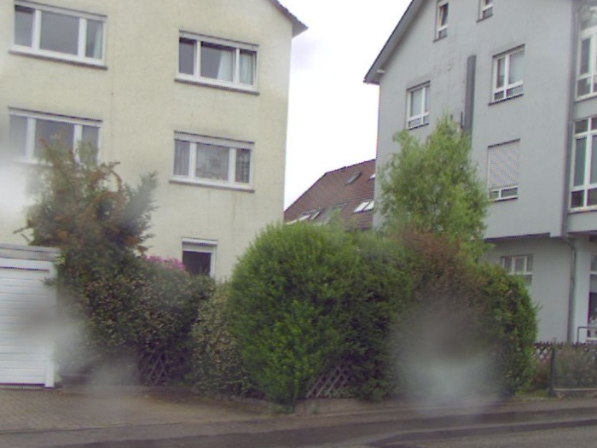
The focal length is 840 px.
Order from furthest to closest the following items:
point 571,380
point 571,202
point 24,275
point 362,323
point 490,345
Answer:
point 571,202, point 571,380, point 490,345, point 24,275, point 362,323

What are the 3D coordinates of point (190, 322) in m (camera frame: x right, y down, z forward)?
(-2.02, 1.77, 15.48)

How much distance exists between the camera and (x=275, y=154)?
81.1ft

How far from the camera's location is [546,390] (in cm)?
1629

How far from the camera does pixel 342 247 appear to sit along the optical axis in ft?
42.8

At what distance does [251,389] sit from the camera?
1368cm

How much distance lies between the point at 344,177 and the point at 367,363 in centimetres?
5080

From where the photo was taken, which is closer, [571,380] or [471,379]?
[471,379]

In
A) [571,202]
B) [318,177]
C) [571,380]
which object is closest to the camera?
[571,380]

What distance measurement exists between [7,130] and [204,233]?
593 cm

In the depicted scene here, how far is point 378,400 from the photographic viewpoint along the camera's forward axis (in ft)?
44.2

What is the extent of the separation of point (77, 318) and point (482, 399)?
7058mm

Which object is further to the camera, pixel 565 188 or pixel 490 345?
pixel 565 188

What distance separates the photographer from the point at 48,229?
49.6ft

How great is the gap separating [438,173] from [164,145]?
7.37m

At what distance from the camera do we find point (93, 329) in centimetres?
1446

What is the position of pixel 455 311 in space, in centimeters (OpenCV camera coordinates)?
(255, 141, 1424)

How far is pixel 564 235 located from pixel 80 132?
46.8 ft

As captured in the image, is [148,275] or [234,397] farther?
[148,275]

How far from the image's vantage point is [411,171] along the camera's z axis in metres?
20.6

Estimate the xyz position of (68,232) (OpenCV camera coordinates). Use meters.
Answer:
(-4.00, 0.13, 14.29)

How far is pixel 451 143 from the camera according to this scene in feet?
71.0

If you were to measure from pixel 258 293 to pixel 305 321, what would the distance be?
917mm
